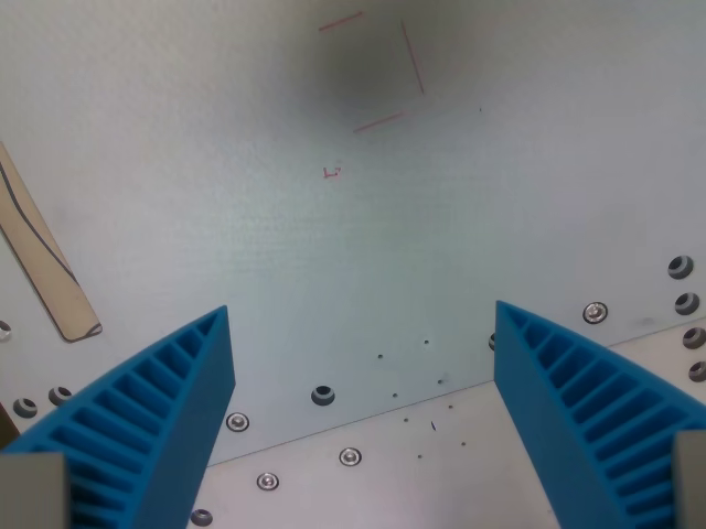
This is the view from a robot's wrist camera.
**Question:** Find a white table and give the pixel.
**Answer:** (331, 255)

**Question:** Work out how far the point at (15, 326) is from the point at (355, 320). In cm, please. A rough figure will do. Write numbers in words.
**Answer:** Eighteen centimetres.

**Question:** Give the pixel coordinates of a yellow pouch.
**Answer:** Can't see any yellow pouch.

